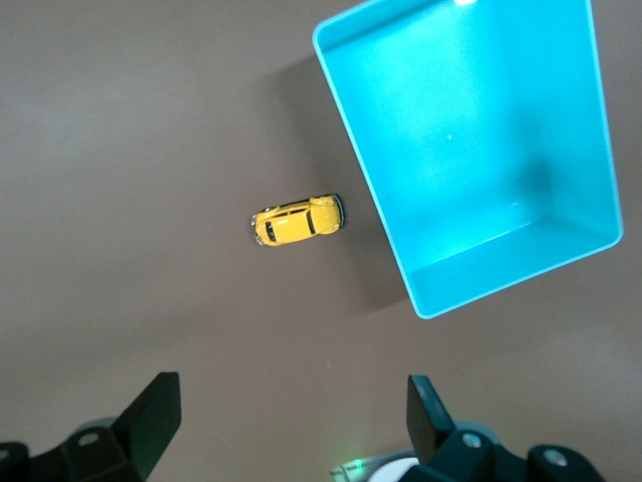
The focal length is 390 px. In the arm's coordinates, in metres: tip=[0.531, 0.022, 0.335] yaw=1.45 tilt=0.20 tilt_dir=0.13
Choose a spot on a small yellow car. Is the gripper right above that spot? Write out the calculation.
Small yellow car: at (302, 220)
Spot straight below the gripper: (298, 212)
Gap right in the image ≈ 0.004 m
Gap up in the image ≈ -0.010 m
Image right, in the arm's axes = (cos(yaw), sin(yaw)) = (cos(1.45), sin(1.45)) = (0.121, 0.993)
Image up, in the arm's axes = (-sin(yaw), cos(yaw)) = (-0.993, 0.121)
Move = gap right * image right + gap up * image up = 0.004 * (0.121, 0.993) + (-0.010) * (-0.993, 0.121) = (0.010, 0.003) m
Target = tip + move = (0.531, 0.022) + (0.010, 0.003) = (0.541, 0.025) m
Distance to move = sqrt(0.010^2 + 0.003^2) = 0.010 m
Lined up (within 0.02 m)? 0.010 < 0.02, so yes
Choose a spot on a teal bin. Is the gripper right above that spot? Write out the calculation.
Teal bin: at (471, 100)
Spot straight below the gripper: (298, 212)
Gap right in the image ≈ 0.212 m
Gap up in the image ≈ 0.127 m
Image right, in the arm's axes = (cos(yaw), sin(yaw)) = (cos(1.45), sin(1.45)) = (0.121, 0.993)
Image up, in the arm's axes = (-sin(yaw), cos(yaw)) = (-0.993, 0.121)
Move = gap right * image right + gap up * image up = 0.212 * (0.121, 0.993) + 0.127 * (-0.993, 0.121) = (-0.100, 0.226) m
Target = tip + move = (0.531, 0.022) + (-0.100, 0.226) = (0.431, 0.248) m
Distance to move = sqrt((-0.100)^2 + 0.226^2) = 0.247 m
Lined up (within 0.02 m)? 0.247 >= 0.02, so no
